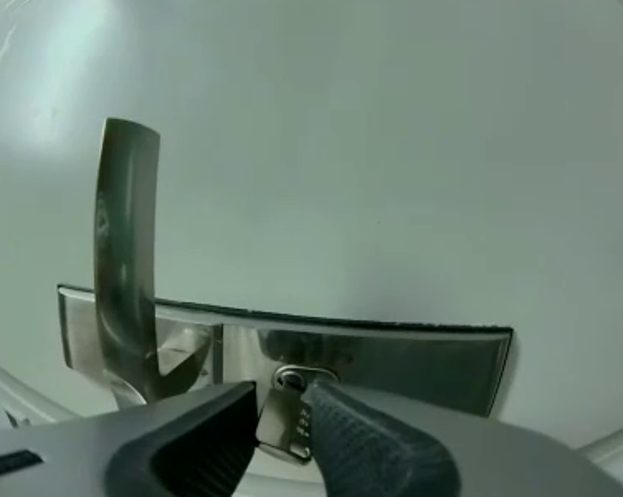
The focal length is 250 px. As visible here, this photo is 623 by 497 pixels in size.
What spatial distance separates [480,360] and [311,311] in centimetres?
11.8

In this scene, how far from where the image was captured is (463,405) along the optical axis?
0.14 metres

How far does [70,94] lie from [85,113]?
1.35 inches

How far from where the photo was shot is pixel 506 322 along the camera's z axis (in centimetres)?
14.6

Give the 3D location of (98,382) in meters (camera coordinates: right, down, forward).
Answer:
(-0.177, 0.113, 0.149)

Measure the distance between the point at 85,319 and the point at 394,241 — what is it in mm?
231

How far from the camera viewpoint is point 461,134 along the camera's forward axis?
0.461ft

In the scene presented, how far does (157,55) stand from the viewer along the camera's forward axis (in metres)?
0.14

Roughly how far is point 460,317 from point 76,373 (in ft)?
1.02

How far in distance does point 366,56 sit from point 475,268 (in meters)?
0.15

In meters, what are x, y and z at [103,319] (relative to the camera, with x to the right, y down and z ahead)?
(-0.099, 0.034, 0.092)

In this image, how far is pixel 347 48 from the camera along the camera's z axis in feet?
0.45

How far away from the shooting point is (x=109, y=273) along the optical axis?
9.2 cm

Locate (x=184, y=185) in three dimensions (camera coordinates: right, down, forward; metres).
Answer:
(-0.080, -0.041, 0.144)

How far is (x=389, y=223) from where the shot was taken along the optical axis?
14.4 centimetres

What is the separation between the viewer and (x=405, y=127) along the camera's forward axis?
14.1cm

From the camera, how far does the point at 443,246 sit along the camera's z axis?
145mm

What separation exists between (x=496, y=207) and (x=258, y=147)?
15.2 centimetres
